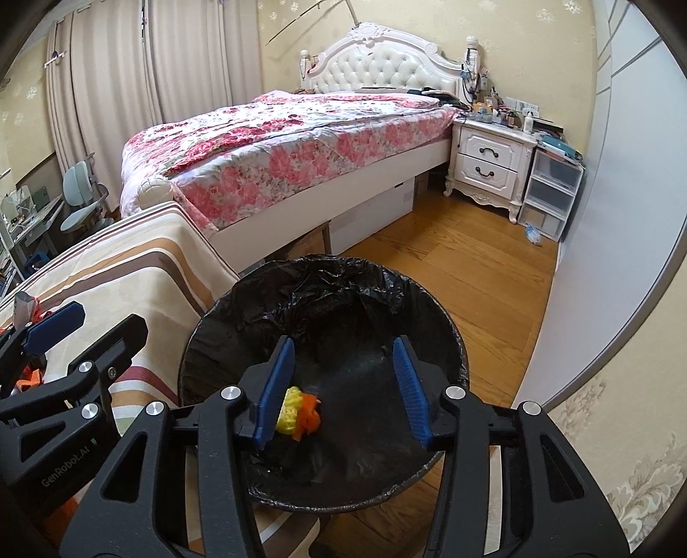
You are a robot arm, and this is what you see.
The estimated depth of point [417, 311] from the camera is 272 mm.
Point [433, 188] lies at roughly 1750 mm from the camera.
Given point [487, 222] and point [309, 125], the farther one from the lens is point [487, 222].
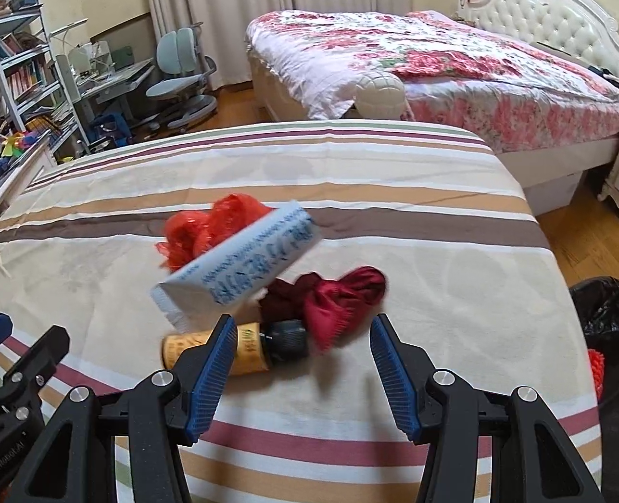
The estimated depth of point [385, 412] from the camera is 117 mm.
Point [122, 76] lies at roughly 1441 mm from the camera.
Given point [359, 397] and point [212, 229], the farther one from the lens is point [212, 229].
